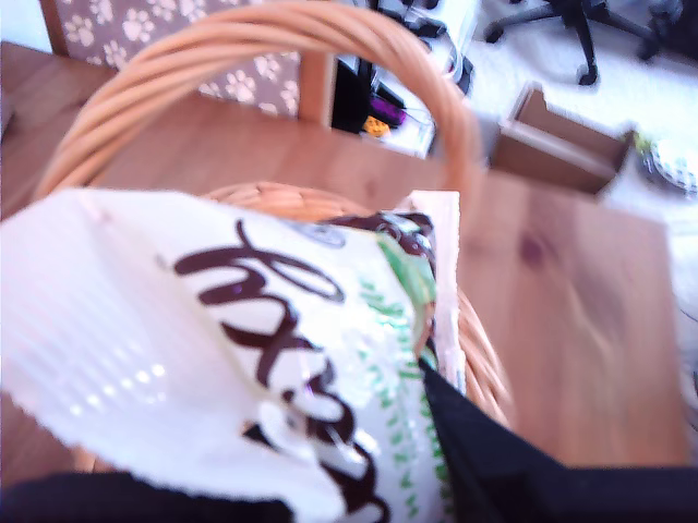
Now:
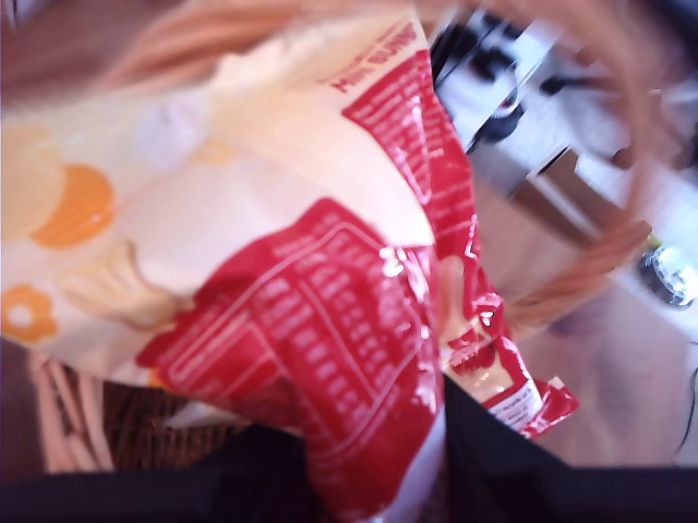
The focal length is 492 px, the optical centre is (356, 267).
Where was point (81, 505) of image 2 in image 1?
on the gripper
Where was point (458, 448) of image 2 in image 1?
on the gripper
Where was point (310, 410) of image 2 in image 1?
moved
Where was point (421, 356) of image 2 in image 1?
moved
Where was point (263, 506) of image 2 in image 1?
on the gripper
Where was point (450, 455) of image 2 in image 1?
on the gripper
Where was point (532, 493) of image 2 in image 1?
on the gripper
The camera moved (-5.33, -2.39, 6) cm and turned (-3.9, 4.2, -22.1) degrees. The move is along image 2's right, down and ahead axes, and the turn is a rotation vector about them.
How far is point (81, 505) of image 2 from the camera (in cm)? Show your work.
Same point in image 1: it moves with the camera, so can't triangulate
Estimated depth ≈ 5.4 cm
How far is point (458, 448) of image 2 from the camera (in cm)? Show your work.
Same point in image 1: it moves with the camera, so can't triangulate
Estimated depth ≈ 8.8 cm
